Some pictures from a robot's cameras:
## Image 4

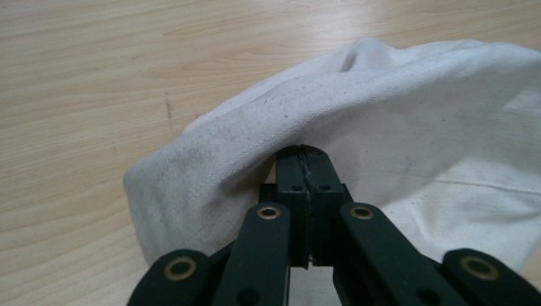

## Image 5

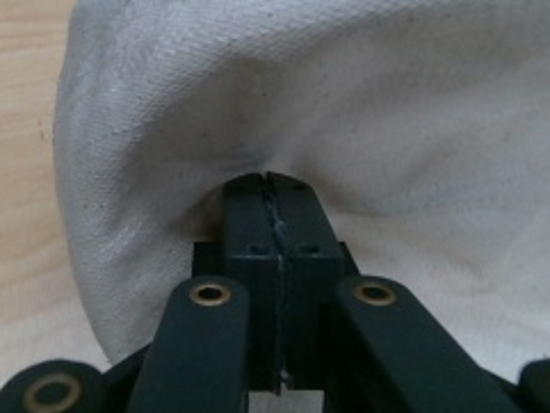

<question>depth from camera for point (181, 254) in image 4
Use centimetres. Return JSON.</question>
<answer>{"result_cm": 6.1}</answer>
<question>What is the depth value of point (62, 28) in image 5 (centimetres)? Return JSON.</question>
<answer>{"result_cm": 18.8}</answer>
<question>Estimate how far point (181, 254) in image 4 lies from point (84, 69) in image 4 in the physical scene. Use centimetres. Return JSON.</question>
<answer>{"result_cm": 25.2}</answer>
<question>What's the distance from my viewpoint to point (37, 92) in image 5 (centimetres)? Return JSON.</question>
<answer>{"result_cm": 17.3}</answer>
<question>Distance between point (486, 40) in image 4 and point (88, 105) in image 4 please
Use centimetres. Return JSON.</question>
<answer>{"result_cm": 37.0}</answer>
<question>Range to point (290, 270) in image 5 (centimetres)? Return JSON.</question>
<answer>{"result_cm": 8.2}</answer>
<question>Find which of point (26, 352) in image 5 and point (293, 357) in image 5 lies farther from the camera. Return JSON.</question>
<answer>{"result": "point (26, 352) in image 5"}</answer>
